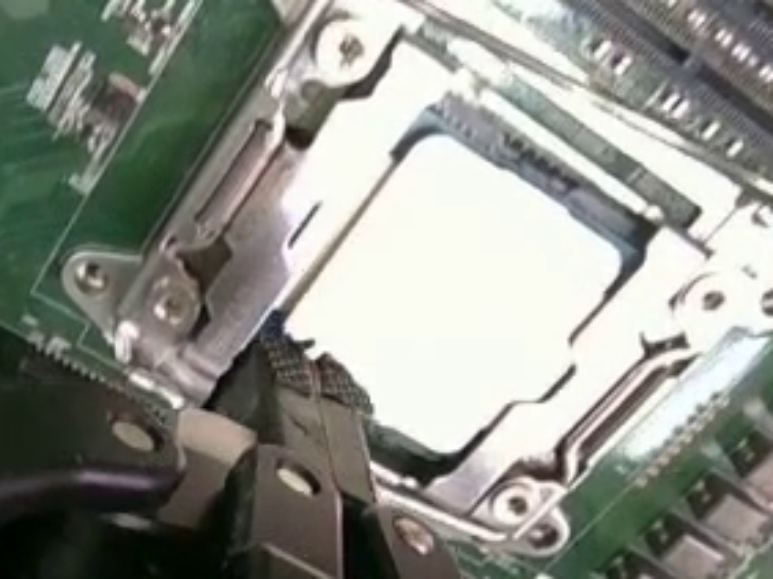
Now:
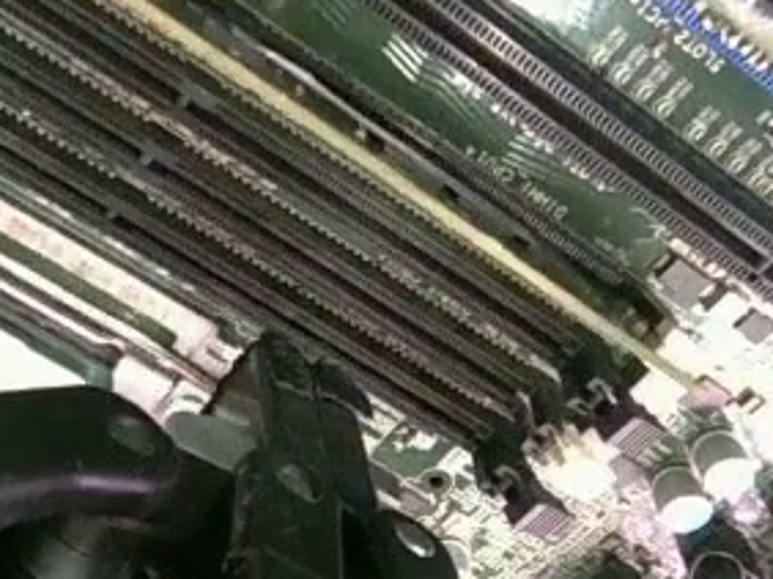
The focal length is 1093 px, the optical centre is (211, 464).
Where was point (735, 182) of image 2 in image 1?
out of view
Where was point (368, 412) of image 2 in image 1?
out of view
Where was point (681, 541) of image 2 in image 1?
out of view
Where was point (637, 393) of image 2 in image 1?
out of view
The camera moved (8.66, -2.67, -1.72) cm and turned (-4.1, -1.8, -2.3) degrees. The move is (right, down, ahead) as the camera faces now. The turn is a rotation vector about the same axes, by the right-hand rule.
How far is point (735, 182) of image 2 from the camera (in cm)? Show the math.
In image 1: out of view, so can't triangulate
Depth by eye ≈ 15.1 cm
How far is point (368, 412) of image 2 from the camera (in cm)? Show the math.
In image 1: out of view, so can't triangulate
Depth by eye ≈ 18.2 cm
